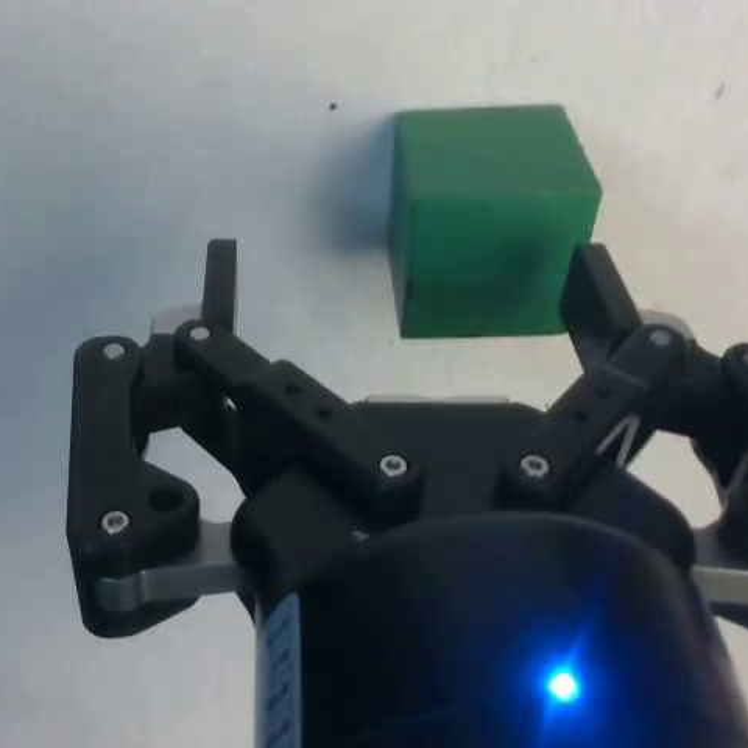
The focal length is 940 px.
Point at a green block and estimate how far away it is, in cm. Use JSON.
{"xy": [496, 194], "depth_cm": 24.8}
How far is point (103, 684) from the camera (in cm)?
49.7
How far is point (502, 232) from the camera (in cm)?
25.5
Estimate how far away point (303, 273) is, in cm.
32.4
